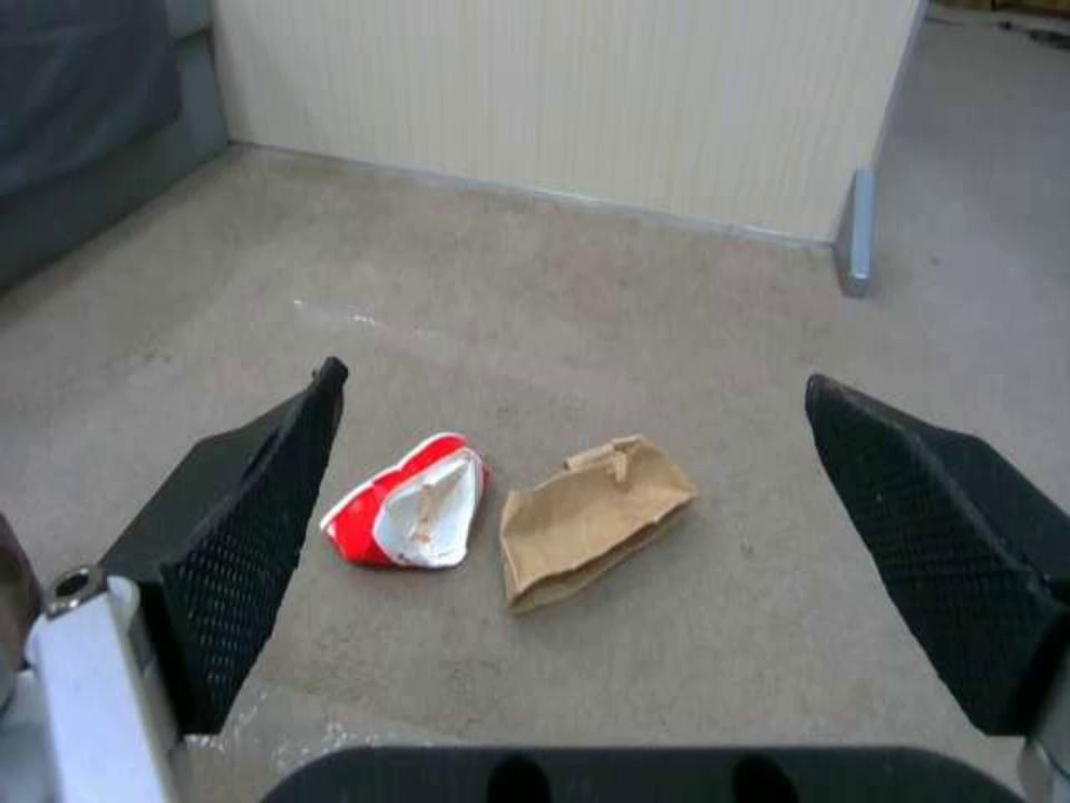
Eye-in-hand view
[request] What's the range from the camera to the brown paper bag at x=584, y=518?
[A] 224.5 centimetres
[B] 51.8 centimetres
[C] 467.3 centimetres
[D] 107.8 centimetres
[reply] [B] 51.8 centimetres
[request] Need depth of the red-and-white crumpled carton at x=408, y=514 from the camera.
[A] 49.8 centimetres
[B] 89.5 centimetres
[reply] [A] 49.8 centimetres
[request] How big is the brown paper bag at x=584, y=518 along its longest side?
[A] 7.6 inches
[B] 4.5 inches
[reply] [A] 7.6 inches
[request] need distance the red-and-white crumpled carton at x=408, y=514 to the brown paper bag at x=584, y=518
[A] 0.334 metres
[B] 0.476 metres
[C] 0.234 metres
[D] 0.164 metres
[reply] [D] 0.164 metres
